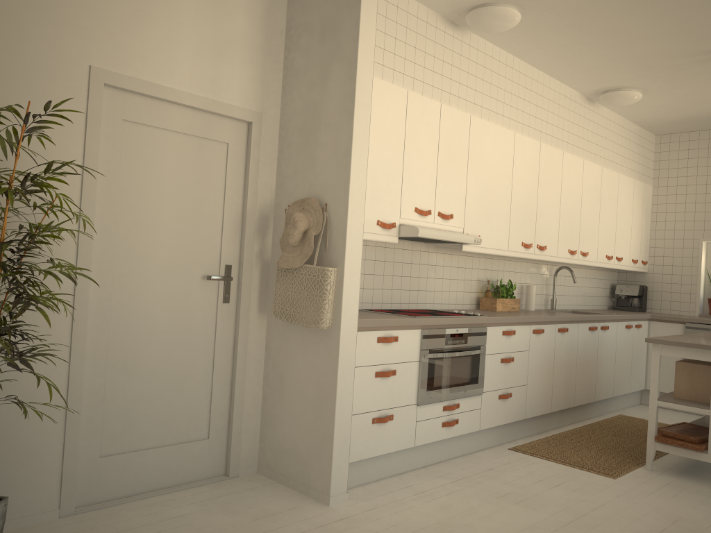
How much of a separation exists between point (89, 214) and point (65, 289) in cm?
35

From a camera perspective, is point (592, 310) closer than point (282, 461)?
No

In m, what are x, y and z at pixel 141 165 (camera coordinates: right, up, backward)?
(-1.04, 0.47, -3.00)

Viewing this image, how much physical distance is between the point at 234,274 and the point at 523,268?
306 cm

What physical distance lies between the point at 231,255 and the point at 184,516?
133cm

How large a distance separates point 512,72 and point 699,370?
2.48m

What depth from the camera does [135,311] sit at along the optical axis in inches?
118

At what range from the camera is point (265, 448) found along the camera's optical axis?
3.47 metres

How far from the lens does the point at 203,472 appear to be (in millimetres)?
3297

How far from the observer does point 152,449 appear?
3.08 meters

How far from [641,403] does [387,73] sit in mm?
4593

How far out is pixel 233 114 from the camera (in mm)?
3312

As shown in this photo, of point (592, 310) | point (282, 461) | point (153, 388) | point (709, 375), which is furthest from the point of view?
point (592, 310)

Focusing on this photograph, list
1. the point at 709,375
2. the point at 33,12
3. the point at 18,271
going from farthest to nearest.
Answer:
the point at 709,375
the point at 33,12
the point at 18,271

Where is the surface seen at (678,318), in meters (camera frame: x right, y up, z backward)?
(3.16, -0.55, -6.04)

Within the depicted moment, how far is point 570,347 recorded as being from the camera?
5.03 metres

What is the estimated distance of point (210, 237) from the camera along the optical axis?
10.8 ft

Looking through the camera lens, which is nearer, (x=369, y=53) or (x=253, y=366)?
(x=369, y=53)

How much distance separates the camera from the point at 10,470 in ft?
8.52

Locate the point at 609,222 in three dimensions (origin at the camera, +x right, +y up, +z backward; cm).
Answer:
(249, 39, -603)

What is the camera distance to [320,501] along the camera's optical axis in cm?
312

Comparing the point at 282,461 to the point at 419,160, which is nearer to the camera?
the point at 282,461

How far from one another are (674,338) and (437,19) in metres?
2.65
